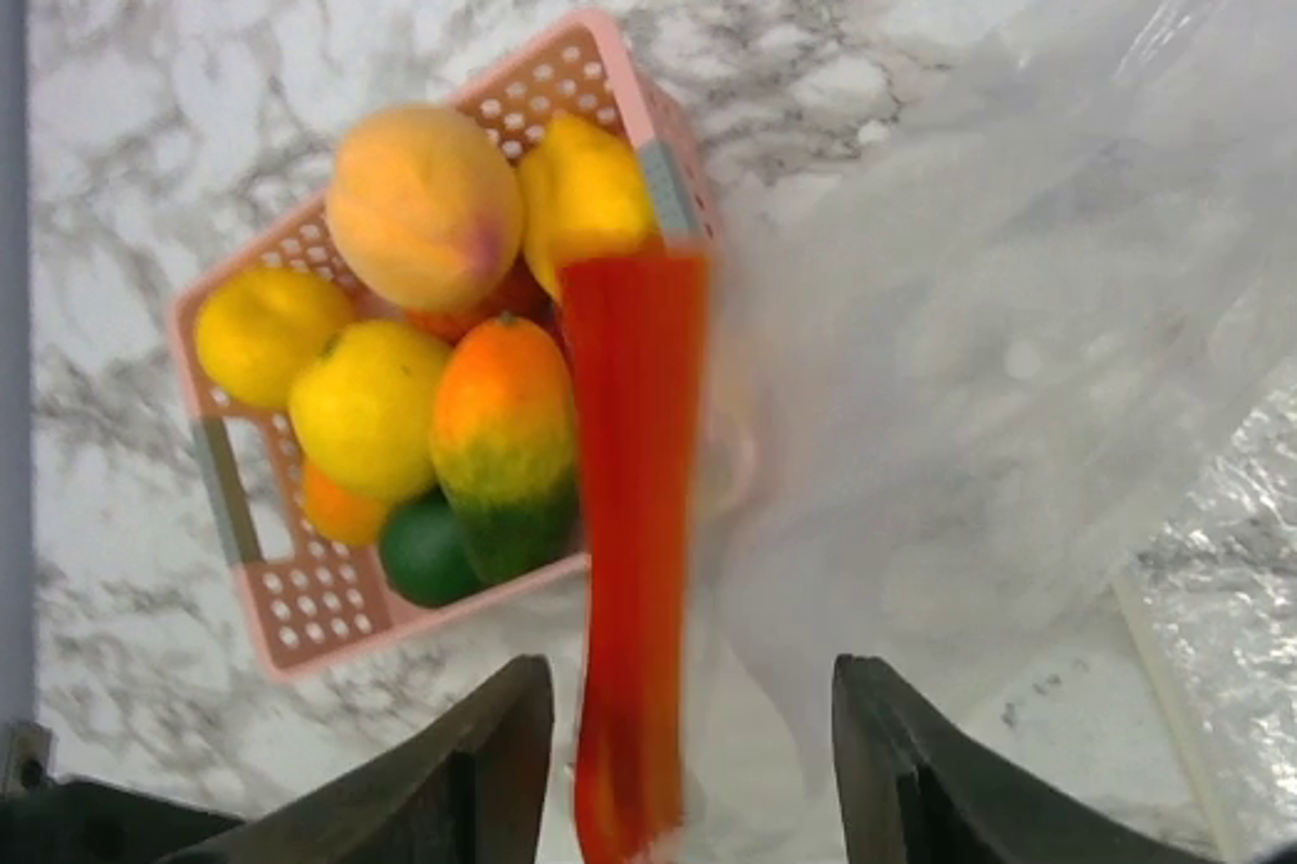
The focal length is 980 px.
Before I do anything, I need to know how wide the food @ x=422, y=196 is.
0.076 m
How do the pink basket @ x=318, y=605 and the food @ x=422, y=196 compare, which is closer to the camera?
the food
